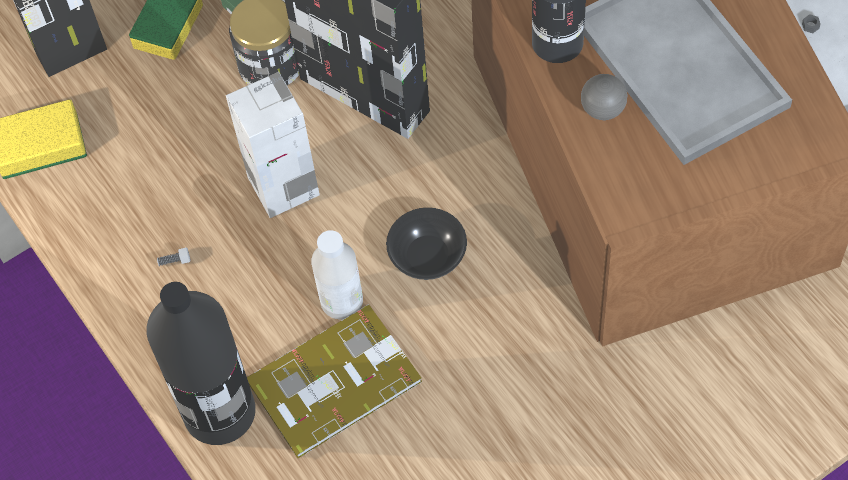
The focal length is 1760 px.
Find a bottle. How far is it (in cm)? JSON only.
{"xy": [201, 364], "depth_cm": 190.0}
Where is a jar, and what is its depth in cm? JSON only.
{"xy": [263, 40], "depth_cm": 224.3}
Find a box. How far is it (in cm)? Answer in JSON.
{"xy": [273, 144], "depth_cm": 210.5}
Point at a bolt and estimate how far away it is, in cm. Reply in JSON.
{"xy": [175, 257], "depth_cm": 220.4}
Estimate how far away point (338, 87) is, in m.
2.29
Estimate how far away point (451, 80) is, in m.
2.33
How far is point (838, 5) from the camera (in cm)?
218.8
